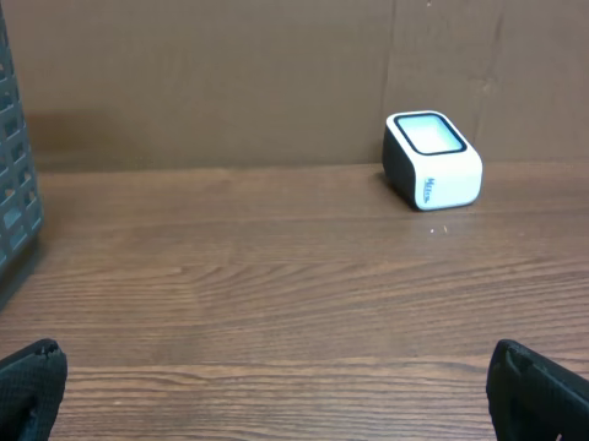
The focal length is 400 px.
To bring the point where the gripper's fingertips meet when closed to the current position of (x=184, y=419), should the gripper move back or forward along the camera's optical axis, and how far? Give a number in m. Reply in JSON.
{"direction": "forward", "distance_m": 0.161}

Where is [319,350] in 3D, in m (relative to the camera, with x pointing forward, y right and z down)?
(0.309, 0.019, 0.101)

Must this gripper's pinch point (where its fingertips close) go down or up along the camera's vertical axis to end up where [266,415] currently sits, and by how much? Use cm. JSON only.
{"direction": "down", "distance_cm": 9.5}

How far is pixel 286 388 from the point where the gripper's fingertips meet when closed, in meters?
0.203

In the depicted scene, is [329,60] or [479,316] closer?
[479,316]

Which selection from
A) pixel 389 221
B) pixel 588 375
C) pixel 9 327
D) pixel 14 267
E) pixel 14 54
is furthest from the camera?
pixel 14 54

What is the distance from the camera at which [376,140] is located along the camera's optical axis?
0.629m

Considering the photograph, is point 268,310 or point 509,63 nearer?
point 268,310

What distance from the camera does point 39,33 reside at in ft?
1.782

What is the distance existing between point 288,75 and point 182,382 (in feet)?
1.469

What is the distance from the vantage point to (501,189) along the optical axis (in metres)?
0.558

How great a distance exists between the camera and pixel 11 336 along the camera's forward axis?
314 millimetres

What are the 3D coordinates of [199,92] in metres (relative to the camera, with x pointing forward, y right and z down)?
(0.587, -0.142, -0.191)

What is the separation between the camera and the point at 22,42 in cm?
54.8

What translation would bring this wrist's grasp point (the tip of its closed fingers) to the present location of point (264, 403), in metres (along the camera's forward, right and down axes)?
(0.174, -0.014, 0.091)

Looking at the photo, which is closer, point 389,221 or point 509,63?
point 389,221

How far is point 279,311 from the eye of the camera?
1.137 ft

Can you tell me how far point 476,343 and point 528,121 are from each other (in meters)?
0.442

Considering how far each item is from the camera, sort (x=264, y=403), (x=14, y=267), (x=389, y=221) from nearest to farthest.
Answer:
(x=264, y=403)
(x=14, y=267)
(x=389, y=221)

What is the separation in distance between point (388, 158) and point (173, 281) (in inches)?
13.10

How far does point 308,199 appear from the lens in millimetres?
535

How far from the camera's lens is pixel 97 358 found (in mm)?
298

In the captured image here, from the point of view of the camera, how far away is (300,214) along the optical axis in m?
0.495

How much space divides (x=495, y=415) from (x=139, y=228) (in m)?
0.447

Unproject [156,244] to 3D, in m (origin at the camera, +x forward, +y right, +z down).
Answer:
(0.440, -0.156, 0.027)

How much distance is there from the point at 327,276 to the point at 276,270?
0.166 feet

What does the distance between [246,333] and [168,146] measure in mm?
402
